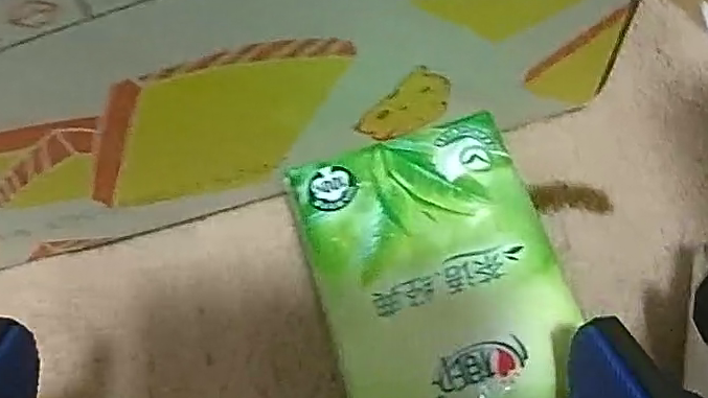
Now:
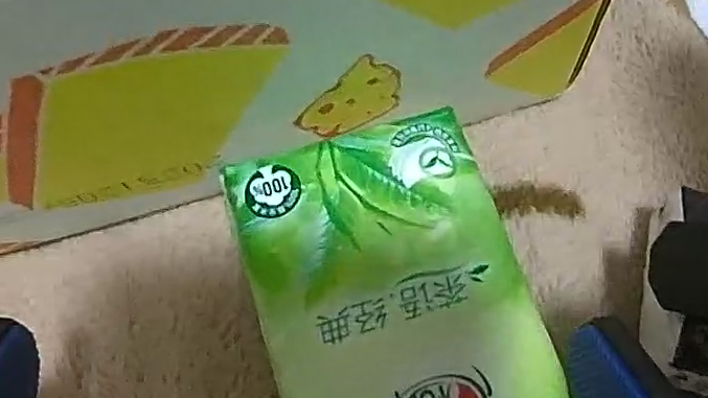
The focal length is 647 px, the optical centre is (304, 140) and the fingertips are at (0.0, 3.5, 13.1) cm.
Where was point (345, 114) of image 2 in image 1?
[399, 119]
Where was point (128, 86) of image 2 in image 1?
[213, 92]
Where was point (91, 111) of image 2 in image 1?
[178, 114]
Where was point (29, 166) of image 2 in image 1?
[115, 165]
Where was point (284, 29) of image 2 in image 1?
[353, 43]
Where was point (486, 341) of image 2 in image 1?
[522, 311]
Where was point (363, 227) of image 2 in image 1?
[412, 216]
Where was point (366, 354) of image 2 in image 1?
[416, 325]
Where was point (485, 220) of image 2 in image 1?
[520, 208]
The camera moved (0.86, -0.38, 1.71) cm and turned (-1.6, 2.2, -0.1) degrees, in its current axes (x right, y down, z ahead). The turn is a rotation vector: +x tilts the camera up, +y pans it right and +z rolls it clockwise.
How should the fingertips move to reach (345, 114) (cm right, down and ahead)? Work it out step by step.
Match in image 1: (399, 119)
Lens distortion: small
Without the rotation = (399, 119) rotated by (1.6, -2.2, 0.1) degrees = (374, 101)
Parallax in x = 374 - 345 = 29 px
Pixels from centre = 374 - 304 = 70 px
Depth = (focal length × move right - pixels from centre × move ahead) / parallax = (647 × 0.86 - 70 × 1.71) / 29 = (556.42 - 119.7) / 29 = 436.72 / 29 = 15.1 cm
Right of the camera = (x - centre x) × depth / focal length = (345 - 304) × 15.1 / 647 = 1.0 cm
Down from the camera = (y - centre y) × depth / focal length = (114 - 140) × 15.1 / 647 = -0.6 cm
Offset = (right, down, depth) - fingertips = (1.0, -0.6, 15.1) - (0.0, 3.5, 13.1) = (1.0, -4.1, 2.0) cm
Between the fingers? no
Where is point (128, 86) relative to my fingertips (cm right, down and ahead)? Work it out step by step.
Match in image 1: (213, 92)
Lens distortion: too large to triangulate
Depth by eye ≈ 11.6 cm
Right of the camera = (x - centre x) × depth / focal length = (128 - 304) × 11.6 / 647 = -3.2 cm
Down from the camera = (y - centre y) × depth / focal length = (86 - 140) × 11.6 / 647 = -1.0 cm
Offset = (right, down, depth) - fingertips = (-3.2, -1.0, 11.6) - (0.0, 3.5, 13.1) = (-3.2, -4.5, -1.5) cm
Between the fingers? no
